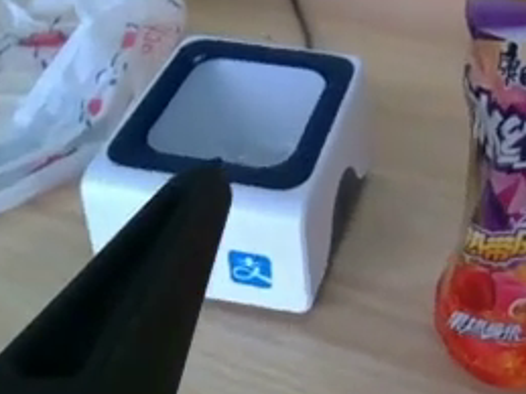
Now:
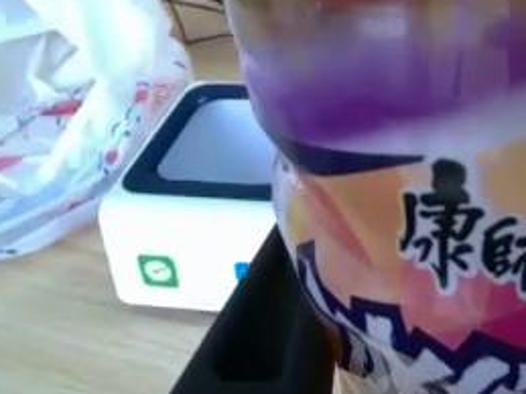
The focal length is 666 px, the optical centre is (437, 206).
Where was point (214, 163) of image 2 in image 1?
[204, 136]
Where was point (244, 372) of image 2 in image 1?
on the gripper
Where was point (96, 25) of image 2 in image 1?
out of view
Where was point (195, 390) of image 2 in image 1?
on the gripper
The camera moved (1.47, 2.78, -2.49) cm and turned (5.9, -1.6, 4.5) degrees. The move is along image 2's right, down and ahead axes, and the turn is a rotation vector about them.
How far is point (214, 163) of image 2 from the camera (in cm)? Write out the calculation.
In image 1: (204, 136)
Lens distortion: small
With the camera's turn undone = (204, 136) rotated by (-5.9, 1.6, -4.5) degrees = (224, 223)
Shift in y = 223 - 163 = 60 px
Pixels from centre = 223 - 206 = 17 px
Depth = (focal length * move down - pixels from centre * move ahead) / shift = (666 * 2.78 - 17 * (-2.49)) / 60 = (1851.48 - (-42.33)) / 60 = 1893.81 / 60 = 31.6 cm
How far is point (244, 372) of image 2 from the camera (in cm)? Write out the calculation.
In image 1: it moves with the camera, so can't triangulate
Depth ≈ 8.8 cm
